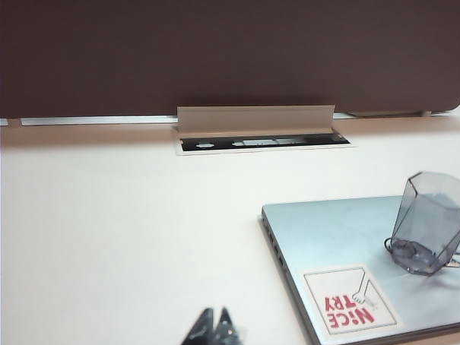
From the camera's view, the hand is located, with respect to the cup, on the left.
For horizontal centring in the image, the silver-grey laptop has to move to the left.
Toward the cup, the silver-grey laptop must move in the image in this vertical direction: up.
